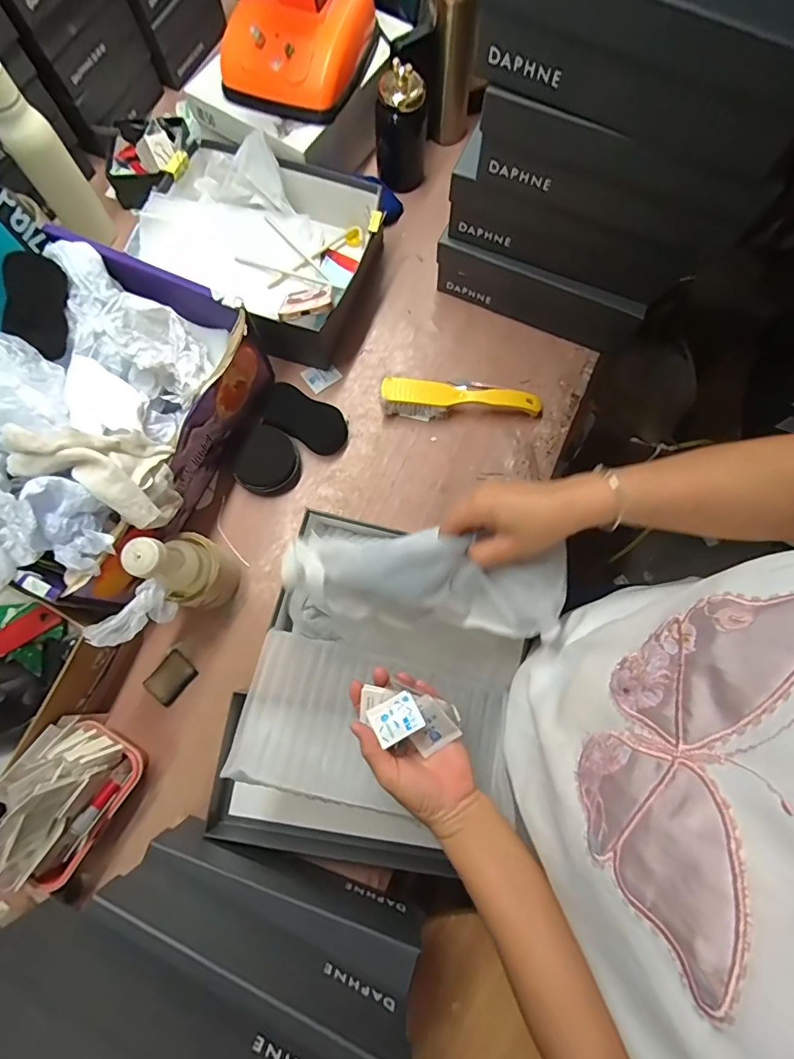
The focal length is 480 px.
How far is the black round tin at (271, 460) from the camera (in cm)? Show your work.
Opposite edges: (265, 424), (265, 497)
Actual size parallel to the image plane ~ 10.3 cm
Size in pixels = 497 - 424 = 73 px
Distance from the camera = focal length * actual size / size in pixels = 480 * 10.3 / 73 = 67.7 cm
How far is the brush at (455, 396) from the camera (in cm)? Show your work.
Opposite edges: (379, 394), (542, 411)
Actual size parallel to the image plane ~ 23.6 cm
Size in pixels = sqrt((542 - 379)**2 + (411 - 394)**2) = 164 px
Distance from the camera = focal length * actual size / size in pixels = 480 * 23.6 / 164 = 69.1 cm
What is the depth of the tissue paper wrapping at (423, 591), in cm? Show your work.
Opposite edges: (282, 567), (565, 591)
Actual size parallel to the image plane ~ 27.6 cm
Size in pixels = sqrt((565 - 282)**2 + (591 - 567)**2) = 284 px
Distance from the camera = focal length * actual size / size in pixels = 480 * 27.6 / 284 = 46.6 cm
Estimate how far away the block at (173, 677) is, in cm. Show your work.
Opposite edges: (188, 658), (153, 697)
Actual size parallel to the image plane ~ 6.9 cm
Size in pixels = sqrt((188 - 153)**2 + (697 - 658)**2) = 52 px
Distance from the camera = focal length * actual size / size in pixels = 480 * 6.9 / 52 = 63.7 cm
